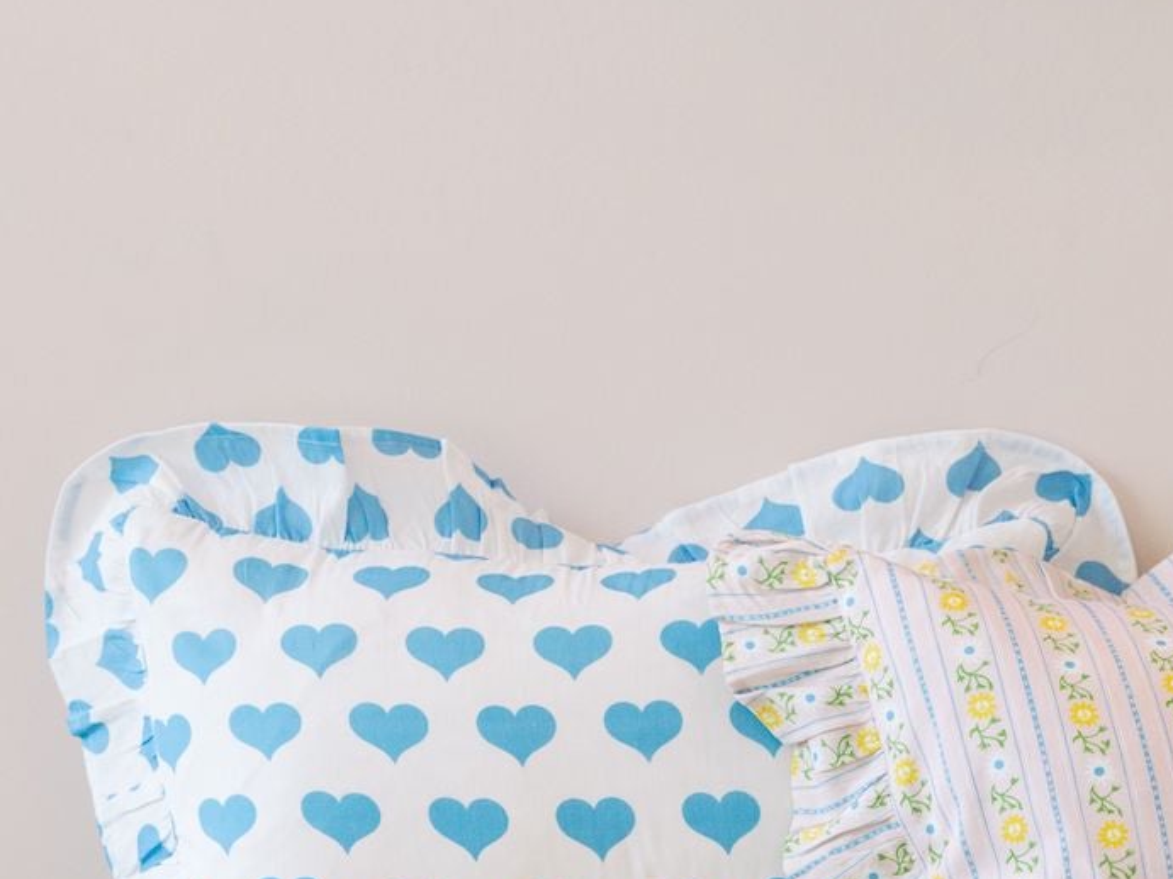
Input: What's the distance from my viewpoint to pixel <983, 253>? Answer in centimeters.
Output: about 173.9 cm
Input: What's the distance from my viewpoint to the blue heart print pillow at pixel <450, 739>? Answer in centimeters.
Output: about 157.3 cm
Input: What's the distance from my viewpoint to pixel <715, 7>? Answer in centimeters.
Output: about 172.4 cm
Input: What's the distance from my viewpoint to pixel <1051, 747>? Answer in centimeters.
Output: about 147.7 cm
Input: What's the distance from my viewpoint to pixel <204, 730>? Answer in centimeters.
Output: about 158.8 cm
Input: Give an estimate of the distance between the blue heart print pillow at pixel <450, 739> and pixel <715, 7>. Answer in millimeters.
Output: about 387 mm
